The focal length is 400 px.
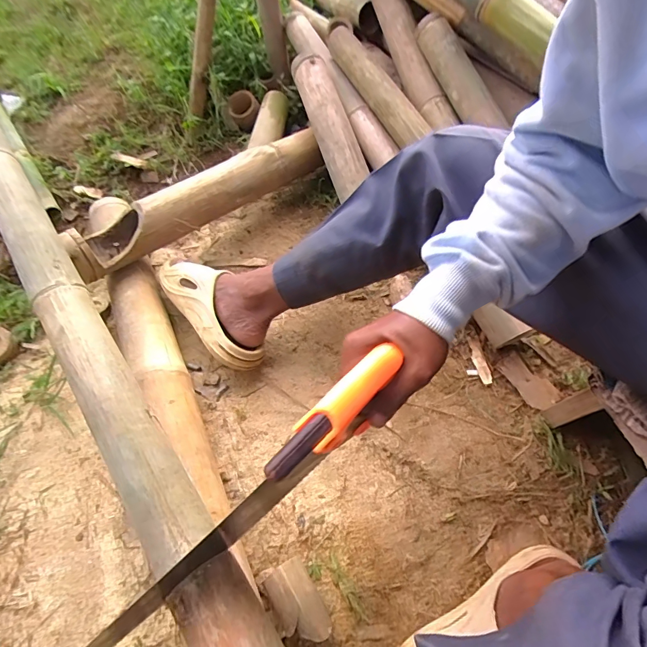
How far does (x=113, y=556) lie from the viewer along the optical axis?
0.508m

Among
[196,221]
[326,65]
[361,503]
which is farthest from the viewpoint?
[326,65]

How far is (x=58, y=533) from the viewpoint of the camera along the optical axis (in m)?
0.530

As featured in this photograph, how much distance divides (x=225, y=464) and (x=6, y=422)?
362 mm

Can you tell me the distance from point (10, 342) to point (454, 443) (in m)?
0.775

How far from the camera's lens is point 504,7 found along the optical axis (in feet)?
2.185

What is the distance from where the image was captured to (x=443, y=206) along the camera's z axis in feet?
1.532

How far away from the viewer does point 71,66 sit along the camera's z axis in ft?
3.709

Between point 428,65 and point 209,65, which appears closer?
point 428,65

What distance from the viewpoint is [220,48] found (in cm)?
99.2

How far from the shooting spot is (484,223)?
13.58 inches

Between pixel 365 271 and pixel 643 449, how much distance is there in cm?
37.4

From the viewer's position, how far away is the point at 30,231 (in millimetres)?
557

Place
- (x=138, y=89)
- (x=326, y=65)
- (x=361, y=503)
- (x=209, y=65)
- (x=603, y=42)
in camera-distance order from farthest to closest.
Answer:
(x=138, y=89), (x=209, y=65), (x=326, y=65), (x=361, y=503), (x=603, y=42)

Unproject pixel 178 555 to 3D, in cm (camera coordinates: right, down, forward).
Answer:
(-13.1, 20.9, 36.0)

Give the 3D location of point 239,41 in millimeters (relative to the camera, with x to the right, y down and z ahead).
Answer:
(-214, -715, 1010)

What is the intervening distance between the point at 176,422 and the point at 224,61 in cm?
93.2

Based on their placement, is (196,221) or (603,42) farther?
(196,221)

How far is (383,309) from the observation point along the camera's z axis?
71.8 centimetres

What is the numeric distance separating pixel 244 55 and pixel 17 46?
0.753m

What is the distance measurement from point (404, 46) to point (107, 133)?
29.22 inches

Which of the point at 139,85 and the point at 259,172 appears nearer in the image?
the point at 259,172

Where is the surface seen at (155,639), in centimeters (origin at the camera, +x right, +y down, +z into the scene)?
(-19.5, 36.7, 46.2)
